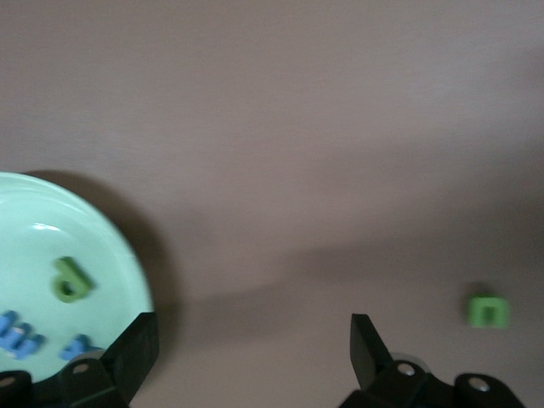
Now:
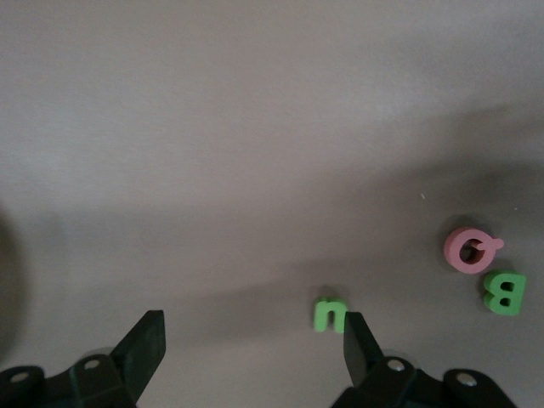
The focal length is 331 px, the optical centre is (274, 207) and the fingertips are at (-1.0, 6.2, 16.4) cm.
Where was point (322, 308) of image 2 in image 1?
[479, 304]
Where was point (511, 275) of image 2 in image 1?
out of view
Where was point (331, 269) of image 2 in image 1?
[485, 265]
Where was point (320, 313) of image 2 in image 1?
[477, 308]
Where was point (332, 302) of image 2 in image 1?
[488, 297]
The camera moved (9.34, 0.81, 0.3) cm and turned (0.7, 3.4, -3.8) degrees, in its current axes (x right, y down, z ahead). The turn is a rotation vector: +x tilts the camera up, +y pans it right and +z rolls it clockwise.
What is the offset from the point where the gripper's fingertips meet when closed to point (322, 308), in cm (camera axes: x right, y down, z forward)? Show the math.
In image 1: (479, 304)
Lens distortion: small
With the camera's turn undone = (479, 304) rotated by (-0.7, -3.4, 3.8) degrees = (447, 317)
Parallax in x = 447 - 322 = 125 px
Pixels from centre = 447 - 274 = 173 px
Depth = (focal length * move right - pixels from centre * move ahead) / parallax = (331 * 9.34 - 173 * 0.3) / 125 = (3091.54 - 51.9) / 125 = 3039.64 / 125 = 24.3 cm
Right of the camera = (x - centre x) * depth / focal length = (322 - 274) * 24.3 / 331 = 3.5 cm
Down from the camera = (y - centre y) * depth / focal length = (308 - 207) * 24.3 / 331 = 7.4 cm
From the fingertips = (right, down, depth) - fingertips = (3.5, 7.4, 24.3) - (-1.0, 6.2, 16.4) = (4.5, 1.2, 7.9) cm
Between the fingers? no
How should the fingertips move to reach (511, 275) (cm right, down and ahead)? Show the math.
In image 1: out of view, so can't triangulate
Estimated depth ≈ 23.3 cm
Right of the camera ≈ 16.9 cm
Down from the camera ≈ 4.9 cm
From the fingertips = (right, down, depth) - fingertips = (16.9, 4.9, 23.3) - (-1.0, 6.2, 16.4) = (17.9, -1.3, 6.9) cm
Between the fingers? no
